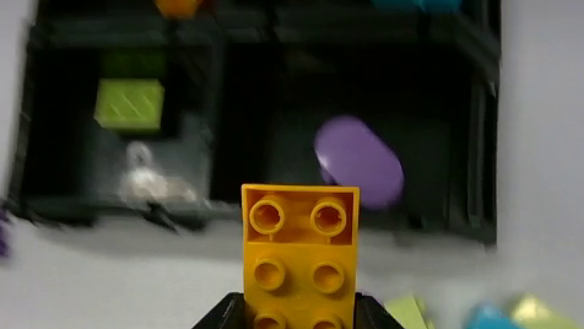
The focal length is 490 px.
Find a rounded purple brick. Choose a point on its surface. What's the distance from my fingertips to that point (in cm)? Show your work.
Where the fingertips would meet: at (298, 305), depth ≈ 14.9 cm
Rounded purple brick: at (356, 158), depth ≈ 30.9 cm
Forward = object depth - fingertip depth = 30.9 - 14.9 = 16.0 cm
Right of the fingertips ≈ 3.7 cm
Down from the fingertips ≈ -7.1 cm
Straight-line distance = √(forward² + right² + down²) = √(16.0² + 3.7² + (-7.1)²) = 17.9 cm
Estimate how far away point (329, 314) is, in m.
0.132
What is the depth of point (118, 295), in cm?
36.1
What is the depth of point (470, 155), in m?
0.295
